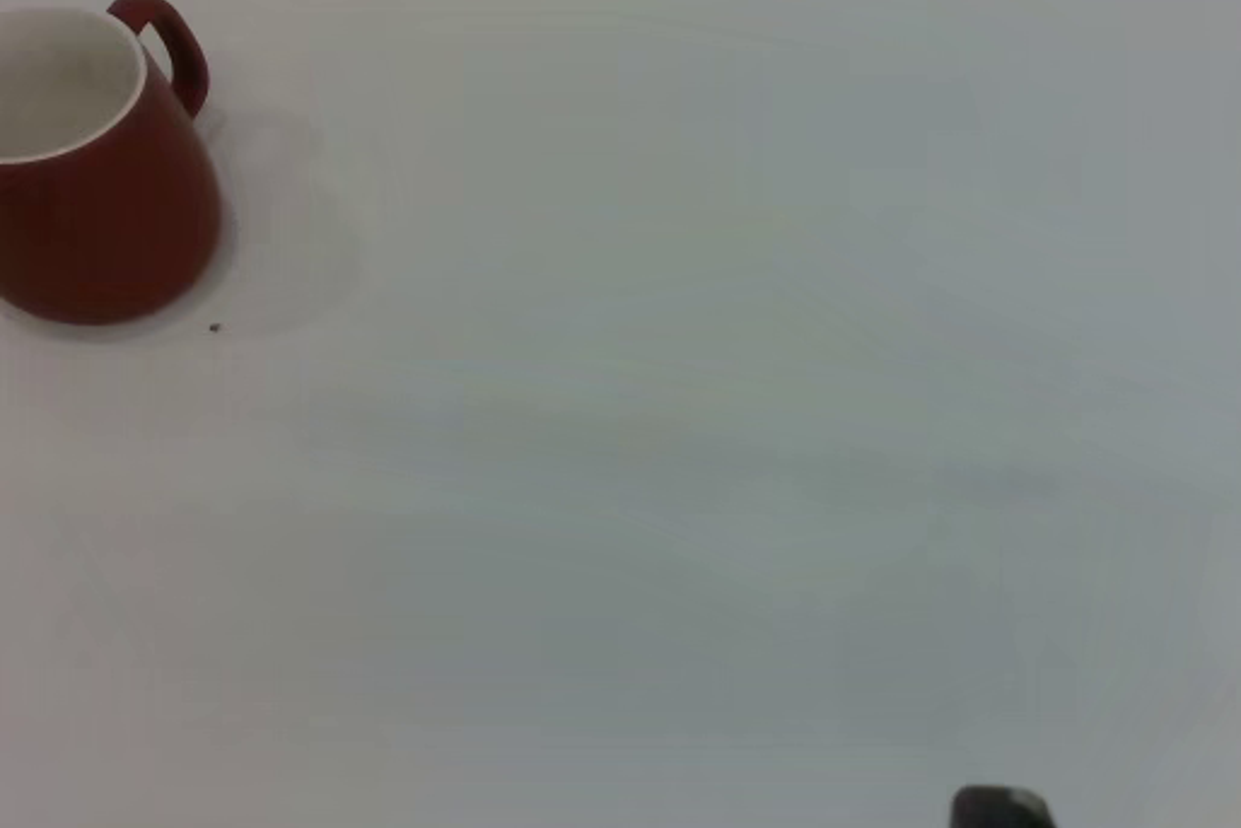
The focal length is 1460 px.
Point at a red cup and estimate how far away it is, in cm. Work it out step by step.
Pixel: (109, 196)
Opposite edges: (109, 8), (109, 322)
Apparent size = 322 - 8 = 314 px
Actual size ~ 11.2 cm
Distance = focal length * actual size / apparent size = 1460 * 11.2 / 314 = 52.1 cm
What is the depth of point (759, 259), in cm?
59.0
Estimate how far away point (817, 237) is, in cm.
59.6
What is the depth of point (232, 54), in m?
0.636
